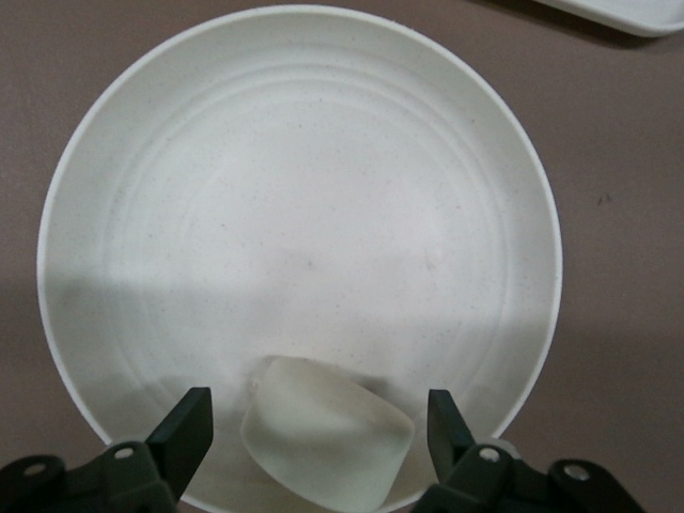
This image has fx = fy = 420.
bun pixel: 327,431
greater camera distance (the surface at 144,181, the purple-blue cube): no purple-blue cube in this image
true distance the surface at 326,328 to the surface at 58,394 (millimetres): 112
